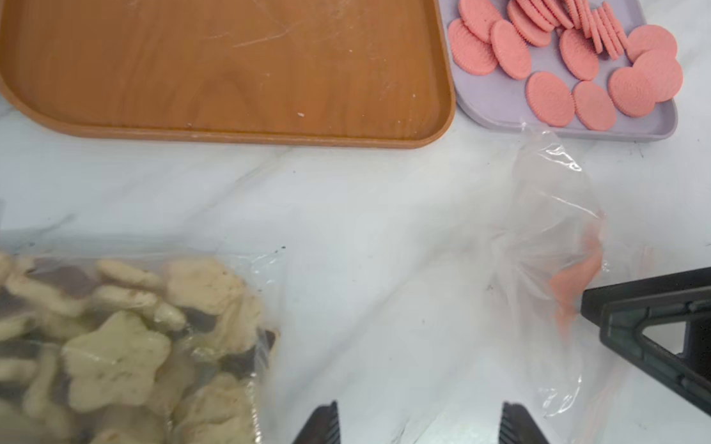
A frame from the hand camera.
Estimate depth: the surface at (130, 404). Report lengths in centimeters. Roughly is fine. ~16 cm
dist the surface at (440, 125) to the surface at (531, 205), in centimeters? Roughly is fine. ~8 cm
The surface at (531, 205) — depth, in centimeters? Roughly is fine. ~27 cm
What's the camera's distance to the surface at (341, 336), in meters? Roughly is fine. ~0.22 m
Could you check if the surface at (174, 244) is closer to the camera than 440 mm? yes
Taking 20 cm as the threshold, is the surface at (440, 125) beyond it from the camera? yes
